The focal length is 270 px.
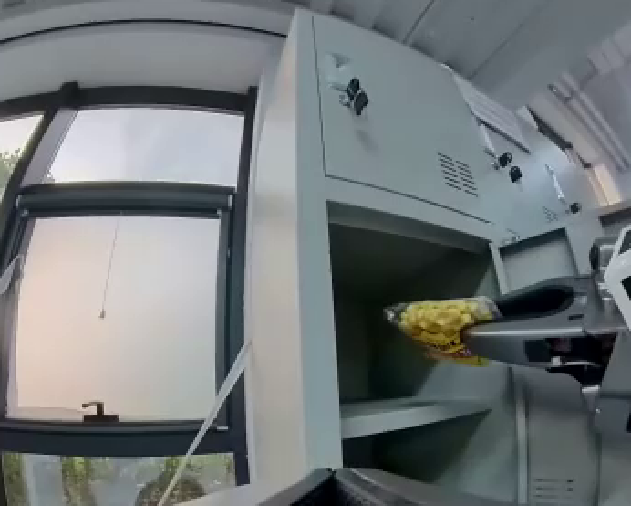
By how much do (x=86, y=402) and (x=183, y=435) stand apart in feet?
1.116

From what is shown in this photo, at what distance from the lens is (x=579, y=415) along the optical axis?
0.643 feet

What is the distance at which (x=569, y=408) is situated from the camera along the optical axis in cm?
20.8

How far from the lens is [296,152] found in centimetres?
29.0

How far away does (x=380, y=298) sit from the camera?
63.2 centimetres

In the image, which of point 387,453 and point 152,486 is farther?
point 152,486

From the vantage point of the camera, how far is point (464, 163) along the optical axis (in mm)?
403

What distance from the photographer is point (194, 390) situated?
29.32 inches

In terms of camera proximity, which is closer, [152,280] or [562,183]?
[562,183]

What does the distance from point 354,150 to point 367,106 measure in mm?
102

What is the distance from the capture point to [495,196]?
40.1cm

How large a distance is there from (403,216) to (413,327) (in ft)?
0.416

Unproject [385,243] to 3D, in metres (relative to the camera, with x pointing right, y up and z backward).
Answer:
(0.092, 0.014, -0.363)

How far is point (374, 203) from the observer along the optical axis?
293mm

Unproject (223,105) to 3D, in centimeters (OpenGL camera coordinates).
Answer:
(-45.2, 75.7, -136.2)

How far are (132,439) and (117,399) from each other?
0.139 metres

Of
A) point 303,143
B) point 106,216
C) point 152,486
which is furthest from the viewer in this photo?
point 106,216

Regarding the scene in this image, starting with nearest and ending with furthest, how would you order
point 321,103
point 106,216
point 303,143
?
point 303,143
point 321,103
point 106,216

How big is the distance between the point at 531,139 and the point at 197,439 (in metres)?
1.077

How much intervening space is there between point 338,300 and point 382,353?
17.0cm

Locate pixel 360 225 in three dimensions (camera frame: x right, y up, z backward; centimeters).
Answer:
(4.7, 3.0, -30.1)

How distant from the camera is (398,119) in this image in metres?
0.387
